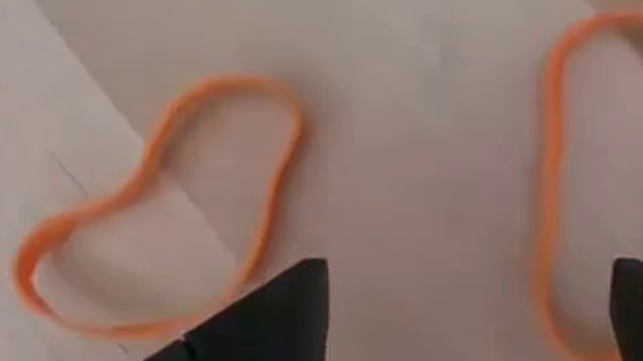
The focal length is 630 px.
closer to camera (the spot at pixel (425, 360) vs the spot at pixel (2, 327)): The spot at pixel (425, 360)
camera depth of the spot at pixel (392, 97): 0.13 metres
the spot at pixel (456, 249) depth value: 0.13 metres
